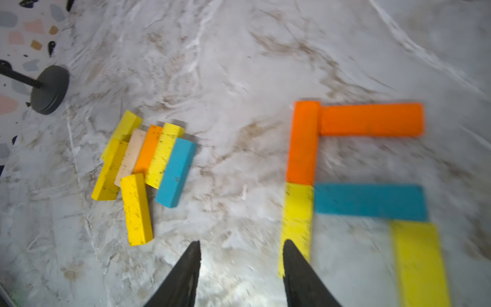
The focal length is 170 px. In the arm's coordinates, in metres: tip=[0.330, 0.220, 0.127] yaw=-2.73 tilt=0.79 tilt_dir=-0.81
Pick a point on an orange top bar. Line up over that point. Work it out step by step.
Orange top bar: at (371, 119)
Spot straight below the gripper: (275, 226)
Error right in the image ≈ 0.104 m
Error up in the image ≈ 0.101 m
Image right, in the arm's axes = (cos(yaw), sin(yaw)) = (cos(-2.73), sin(-2.73)) = (-0.916, -0.400)
Image up, in the arm's axes = (-sin(yaw), cos(yaw)) = (0.400, -0.916)
Move = error right × image right + error up × image up = 0.104 × (-0.916, -0.400) + 0.101 × (0.400, -0.916) = (-0.055, -0.134) m
Target = tip + move = (0.330, 0.220) + (-0.055, -0.134) = (0.275, 0.086) m
Length of the move = √((-0.055)² + (-0.134)²) = 0.145 m
Lined up already (within 0.02 m)? 0.145 ≥ 0.02, so no
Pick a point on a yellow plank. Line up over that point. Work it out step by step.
Yellow plank: at (297, 218)
Spot straight below the gripper: (275, 226)
Error right in the image ≈ 0.025 m
Error up in the image ≈ 0.010 m
Image right, in the arm's axes = (cos(yaw), sin(yaw)) = (cos(-2.73), sin(-2.73)) = (-0.916, -0.400)
Image up, in the arm's axes = (-sin(yaw), cos(yaw)) = (0.400, -0.916)
Move = error right × image right + error up × image up = 0.025 × (-0.916, -0.400) + 0.010 × (0.400, -0.916) = (-0.019, -0.019) m
Target = tip + move = (0.330, 0.220) + (-0.019, -0.019) = (0.311, 0.201) m
Length of the move = √((-0.019)² + (-0.019)²) = 0.027 m
Lined up already (within 0.02 m)? 0.027 ≥ 0.02, so no
